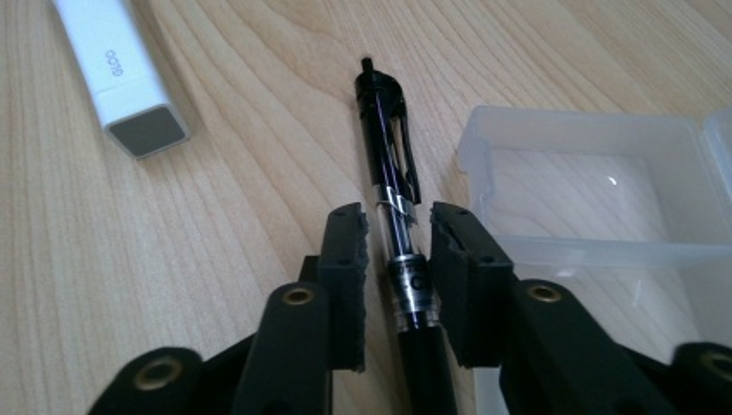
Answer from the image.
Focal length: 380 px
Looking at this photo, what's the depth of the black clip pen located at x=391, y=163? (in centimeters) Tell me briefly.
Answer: Depth: 9.8 cm.
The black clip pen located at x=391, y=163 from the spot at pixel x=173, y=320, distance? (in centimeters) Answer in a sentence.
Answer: I get 7.4 cm.
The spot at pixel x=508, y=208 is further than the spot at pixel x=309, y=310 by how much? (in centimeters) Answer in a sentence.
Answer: I'd say 6.1 cm.
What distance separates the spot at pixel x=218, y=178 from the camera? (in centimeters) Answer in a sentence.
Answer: I'd say 12.1 cm.
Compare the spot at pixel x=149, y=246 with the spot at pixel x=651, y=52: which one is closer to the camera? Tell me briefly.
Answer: Closer: the spot at pixel x=149, y=246
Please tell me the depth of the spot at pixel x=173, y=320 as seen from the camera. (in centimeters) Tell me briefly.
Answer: 10.3 cm.
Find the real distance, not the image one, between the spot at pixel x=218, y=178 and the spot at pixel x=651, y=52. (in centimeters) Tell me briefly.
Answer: About 17.8 cm, straight-line.
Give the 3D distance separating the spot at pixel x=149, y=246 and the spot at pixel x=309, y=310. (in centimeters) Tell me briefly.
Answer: Looks like 7.4 cm.
